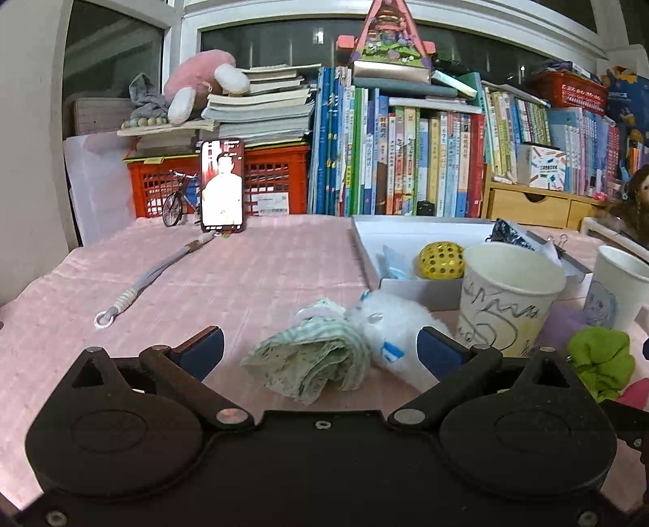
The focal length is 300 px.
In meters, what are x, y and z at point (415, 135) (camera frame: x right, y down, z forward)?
(0.186, -0.241, 0.555)

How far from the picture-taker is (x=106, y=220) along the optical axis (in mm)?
468

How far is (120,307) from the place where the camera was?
259 mm

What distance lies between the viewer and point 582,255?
1.327 ft

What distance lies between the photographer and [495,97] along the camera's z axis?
53.5 centimetres

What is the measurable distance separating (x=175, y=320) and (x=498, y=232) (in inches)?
13.88

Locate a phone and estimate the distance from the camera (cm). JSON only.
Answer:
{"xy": [222, 187], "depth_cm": 48.6}

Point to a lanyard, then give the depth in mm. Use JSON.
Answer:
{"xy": [142, 286], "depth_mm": 300}

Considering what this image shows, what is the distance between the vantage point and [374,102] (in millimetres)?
525

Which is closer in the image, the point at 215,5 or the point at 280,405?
the point at 280,405

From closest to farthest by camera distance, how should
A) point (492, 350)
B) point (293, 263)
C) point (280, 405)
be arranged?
point (492, 350) → point (280, 405) → point (293, 263)

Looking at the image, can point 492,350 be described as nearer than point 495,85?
Yes

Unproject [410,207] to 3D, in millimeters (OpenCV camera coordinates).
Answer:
(185, -101, 614)

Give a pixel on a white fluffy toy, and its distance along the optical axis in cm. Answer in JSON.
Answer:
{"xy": [391, 328], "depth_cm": 17.6}

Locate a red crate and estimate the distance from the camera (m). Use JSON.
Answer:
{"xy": [267, 183], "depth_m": 0.541}

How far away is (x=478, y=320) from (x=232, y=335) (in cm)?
18.9

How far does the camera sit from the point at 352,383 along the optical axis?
170 mm

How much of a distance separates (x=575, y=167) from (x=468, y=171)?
1.024 ft

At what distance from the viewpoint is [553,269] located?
0.161m

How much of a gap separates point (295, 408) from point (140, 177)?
573 mm

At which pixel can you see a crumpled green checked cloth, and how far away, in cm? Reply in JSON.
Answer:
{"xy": [312, 361], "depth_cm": 15.4}

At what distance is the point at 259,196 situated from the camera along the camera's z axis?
550 millimetres
